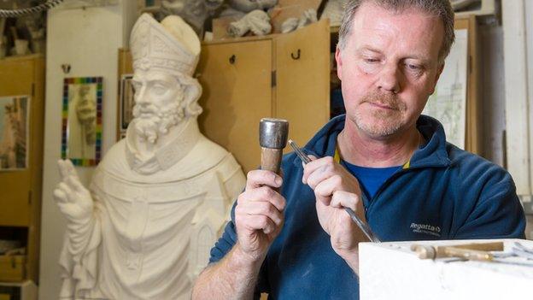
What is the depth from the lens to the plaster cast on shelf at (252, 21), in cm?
332.4
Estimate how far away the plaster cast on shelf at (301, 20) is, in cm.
323.2
